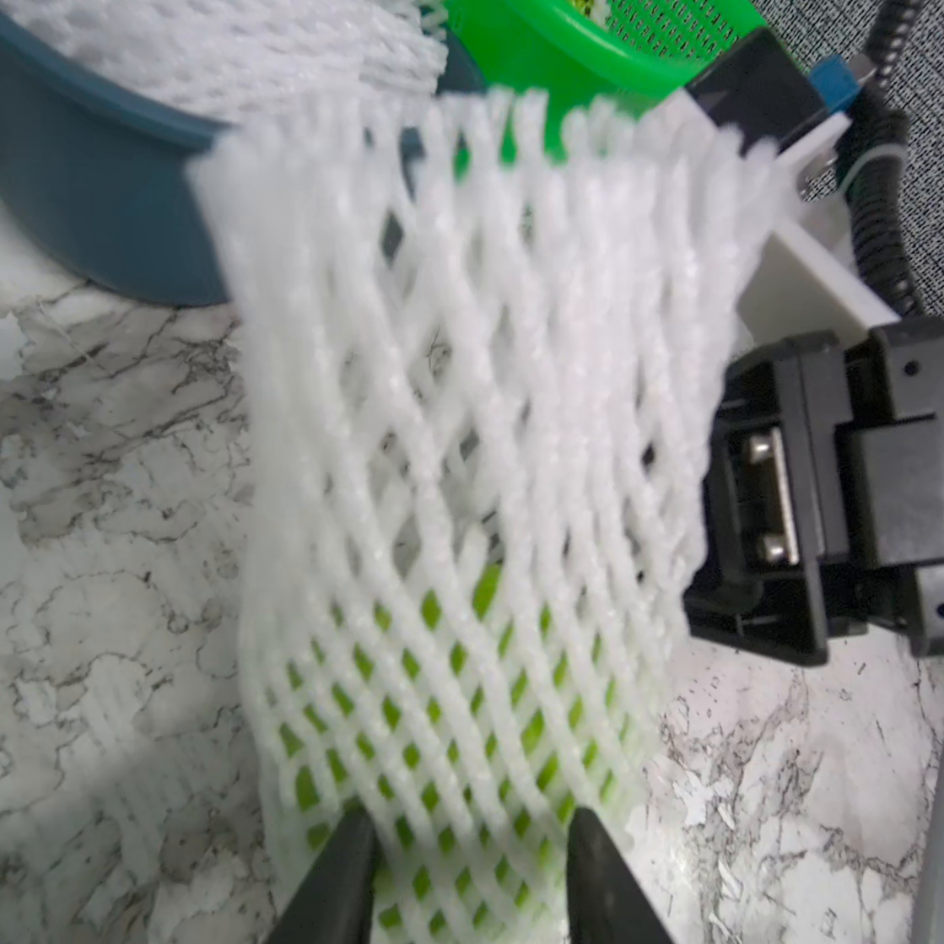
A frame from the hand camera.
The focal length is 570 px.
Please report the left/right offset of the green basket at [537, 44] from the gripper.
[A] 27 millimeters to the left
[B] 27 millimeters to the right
B
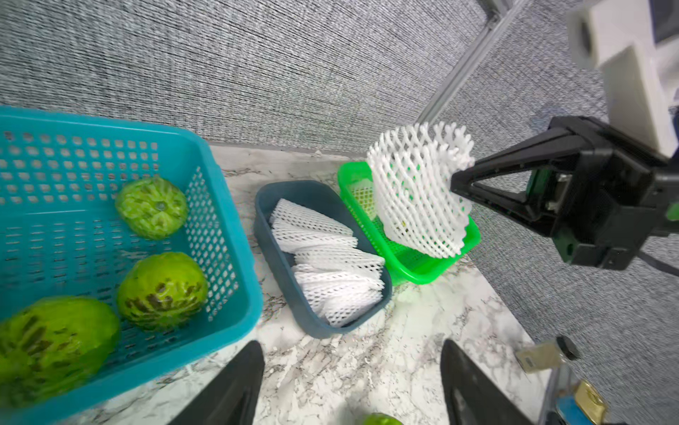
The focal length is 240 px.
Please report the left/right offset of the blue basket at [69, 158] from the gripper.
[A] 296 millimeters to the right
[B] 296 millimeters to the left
B
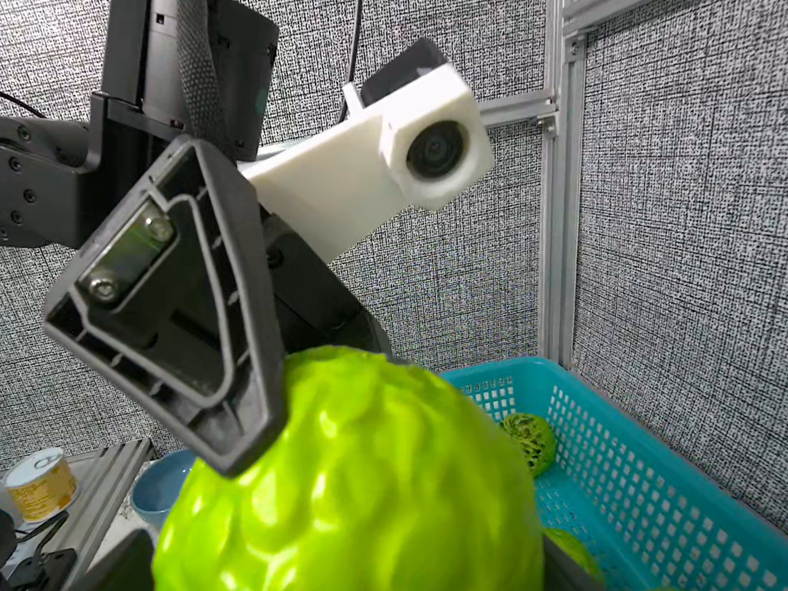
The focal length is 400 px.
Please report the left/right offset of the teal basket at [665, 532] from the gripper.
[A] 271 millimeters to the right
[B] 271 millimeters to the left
A
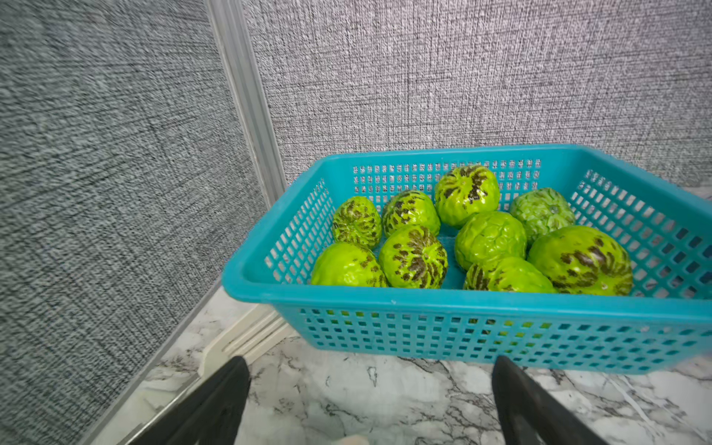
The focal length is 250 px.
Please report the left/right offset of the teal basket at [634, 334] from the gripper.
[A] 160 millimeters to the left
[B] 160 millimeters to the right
B
